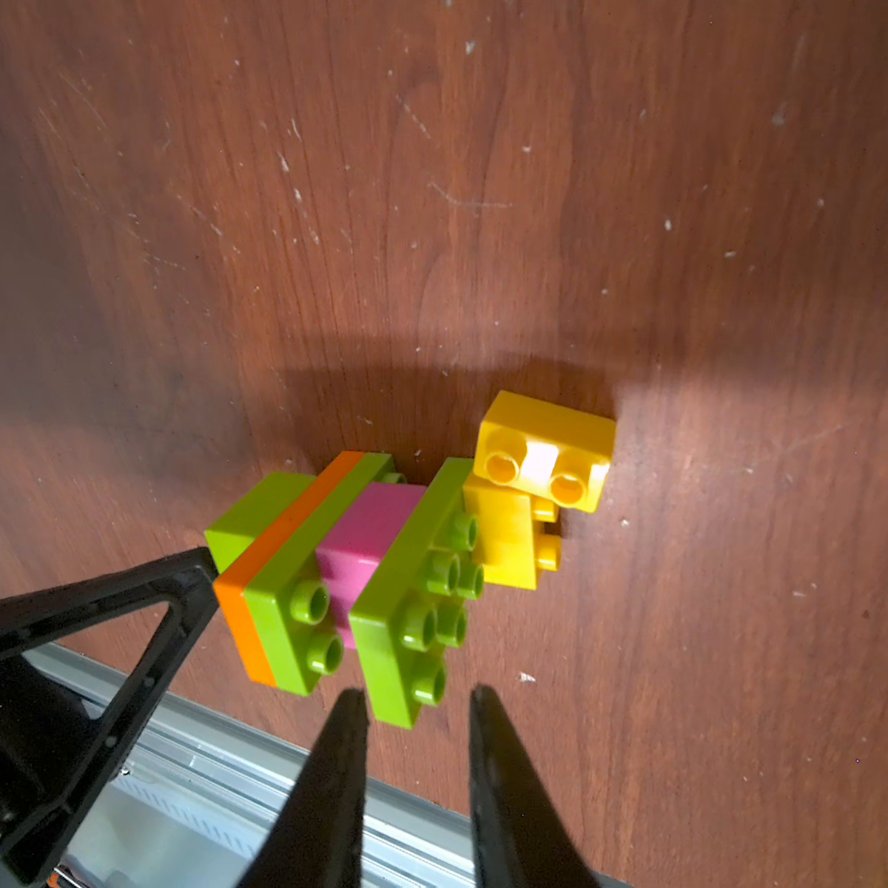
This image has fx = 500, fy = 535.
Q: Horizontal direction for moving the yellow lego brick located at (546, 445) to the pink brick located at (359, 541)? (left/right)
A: Left
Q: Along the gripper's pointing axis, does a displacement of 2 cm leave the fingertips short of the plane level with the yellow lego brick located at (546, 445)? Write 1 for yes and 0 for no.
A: 1
